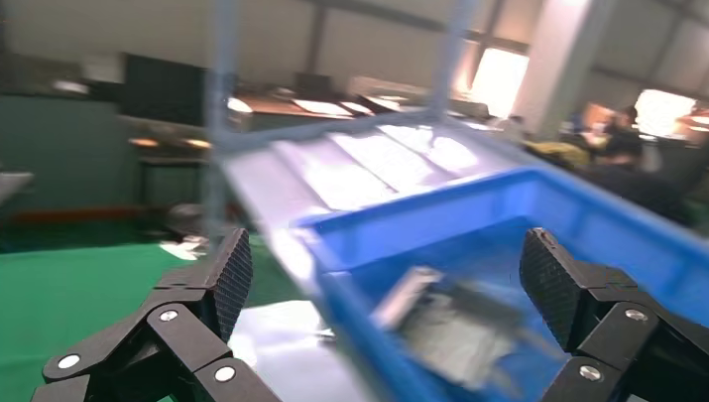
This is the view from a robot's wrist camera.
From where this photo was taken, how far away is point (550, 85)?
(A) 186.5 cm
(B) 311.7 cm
B
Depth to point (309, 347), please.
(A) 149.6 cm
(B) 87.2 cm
B
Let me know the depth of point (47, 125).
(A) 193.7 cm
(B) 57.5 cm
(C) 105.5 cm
A
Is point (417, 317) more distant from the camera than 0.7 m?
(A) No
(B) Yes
A
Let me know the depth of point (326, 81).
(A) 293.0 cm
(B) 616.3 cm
A
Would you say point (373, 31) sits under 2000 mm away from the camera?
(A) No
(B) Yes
A
